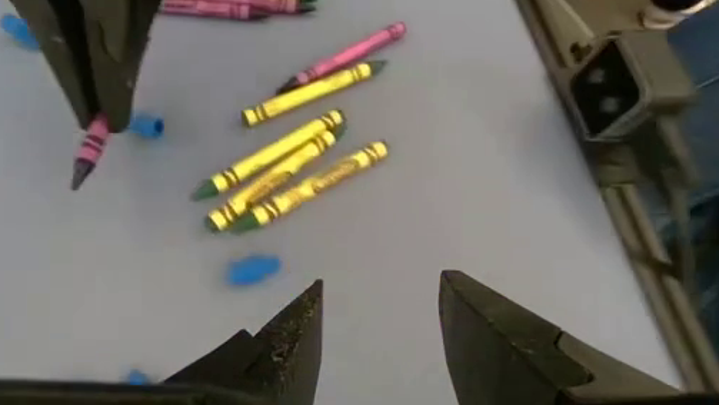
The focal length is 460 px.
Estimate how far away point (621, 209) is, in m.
0.248
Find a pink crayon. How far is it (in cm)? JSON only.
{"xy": [392, 33], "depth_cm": 28.0}
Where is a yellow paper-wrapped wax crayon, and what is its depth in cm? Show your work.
Location: (358, 162)
Edge pixels: (233, 229), (387, 147)
Size in pixels = √((387 − 233)² + (229 − 147)²) = 174 px
Actual size ≈ 9.0 cm
Distance = focal length × actual size ÷ size in pixels = 460 × 9.0 ÷ 174 = 23.8 cm
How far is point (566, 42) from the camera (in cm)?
29.6
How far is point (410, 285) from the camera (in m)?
0.223
